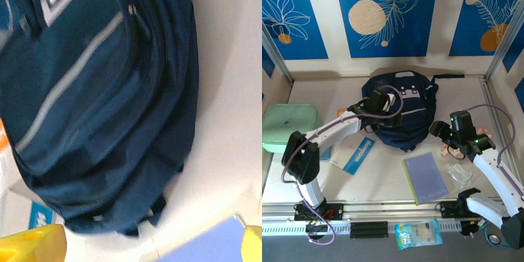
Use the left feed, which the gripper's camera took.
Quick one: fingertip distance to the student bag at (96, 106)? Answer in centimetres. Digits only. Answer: 18.4
